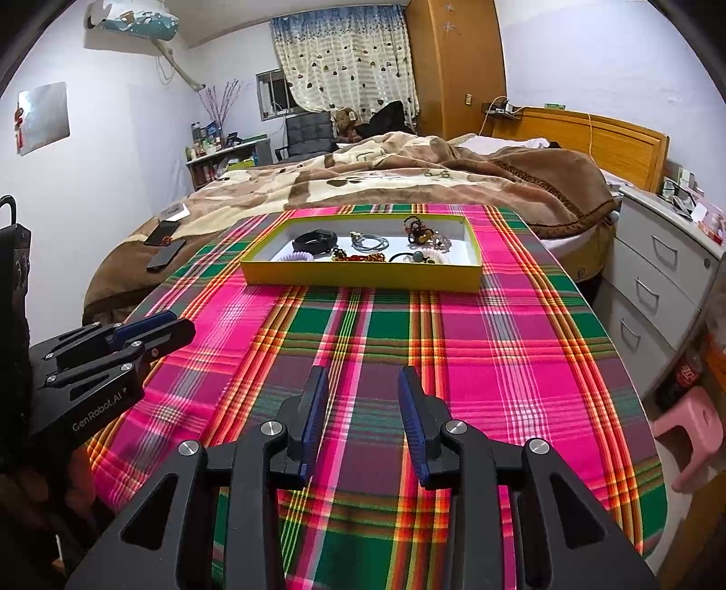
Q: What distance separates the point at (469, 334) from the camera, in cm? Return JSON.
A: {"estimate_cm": 23.4}
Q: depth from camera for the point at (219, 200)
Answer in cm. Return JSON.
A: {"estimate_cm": 95.1}
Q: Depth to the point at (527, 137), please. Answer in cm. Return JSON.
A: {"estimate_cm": 132.2}
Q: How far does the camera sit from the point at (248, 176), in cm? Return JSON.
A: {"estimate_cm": 136.5}
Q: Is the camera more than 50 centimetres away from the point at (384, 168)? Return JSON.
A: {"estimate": true}
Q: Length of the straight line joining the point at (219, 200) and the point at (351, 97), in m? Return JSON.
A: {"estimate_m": 2.059}
